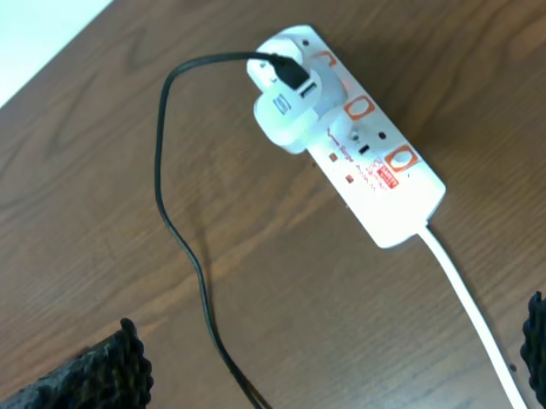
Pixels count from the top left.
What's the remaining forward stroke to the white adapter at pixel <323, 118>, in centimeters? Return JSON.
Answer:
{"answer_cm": 21.6}
